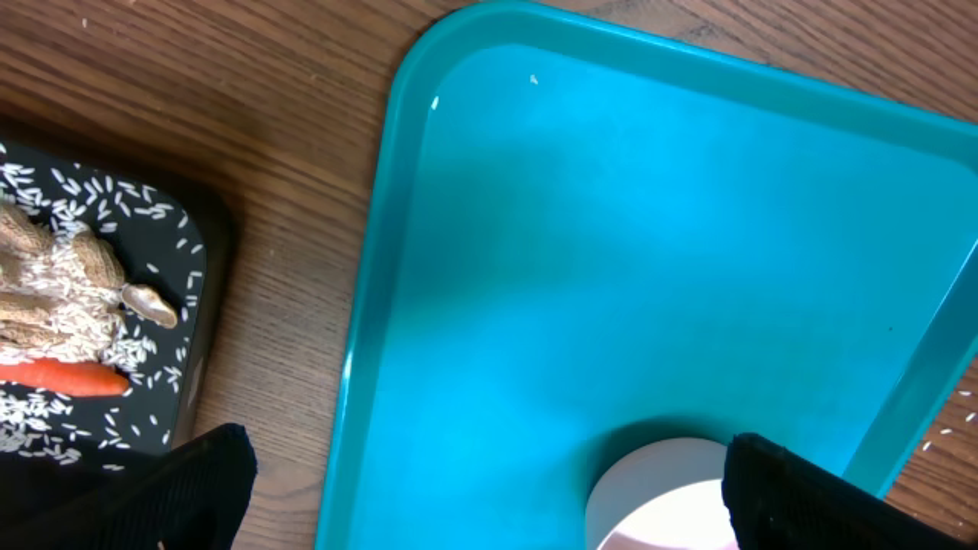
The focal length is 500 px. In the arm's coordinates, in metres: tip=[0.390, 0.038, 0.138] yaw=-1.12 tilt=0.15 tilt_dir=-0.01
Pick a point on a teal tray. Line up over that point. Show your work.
Teal tray: pixel (667, 265)
Spot straight below the gripper: (468, 252)
Offset right in the picture: about 0.094 m
Offset up in the picture: about -0.007 m
Picture right, in the arm's axes = (cos(yaw), sin(yaw)) = (cos(-1.12), sin(-1.12)) = (0.436, -0.900)
Picture up, in the arm's axes = (-sin(yaw), cos(yaw)) = (0.900, 0.436)
Move = offset right * picture right + offset up * picture up = 0.094 * (0.436, -0.900) + (-0.007) * (0.900, 0.436) = (0.035, -0.088) m
New position = tip + move = (0.390, 0.038) + (0.035, -0.088) = (0.425, -0.050) m
Distance to move = sqrt(0.035^2 + (-0.088)^2) = 0.095 m
Lined up to begin with (within 0.02 m)? 0.095 >= 0.02, so no
